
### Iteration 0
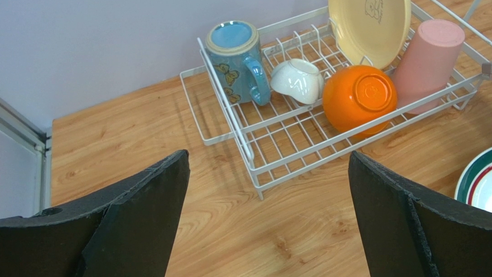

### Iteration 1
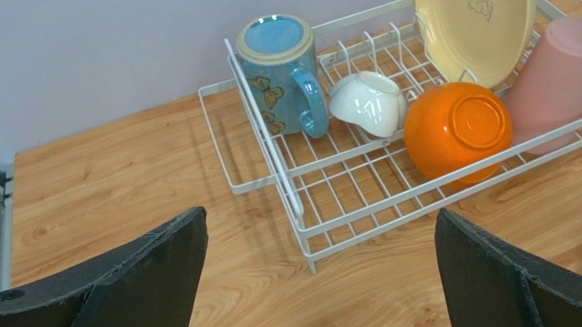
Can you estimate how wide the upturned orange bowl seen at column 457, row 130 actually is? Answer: Approximately 10.4 cm
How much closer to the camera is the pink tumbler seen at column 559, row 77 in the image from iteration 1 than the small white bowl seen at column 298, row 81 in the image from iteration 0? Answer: 6.4 cm
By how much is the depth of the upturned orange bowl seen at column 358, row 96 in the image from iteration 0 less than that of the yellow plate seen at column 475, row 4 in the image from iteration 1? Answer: 7.0 cm
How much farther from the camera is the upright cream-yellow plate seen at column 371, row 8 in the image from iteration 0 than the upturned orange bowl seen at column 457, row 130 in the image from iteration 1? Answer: 8.2 cm
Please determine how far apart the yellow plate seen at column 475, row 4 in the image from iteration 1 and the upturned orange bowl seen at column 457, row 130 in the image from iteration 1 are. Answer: Approximately 17.8 cm
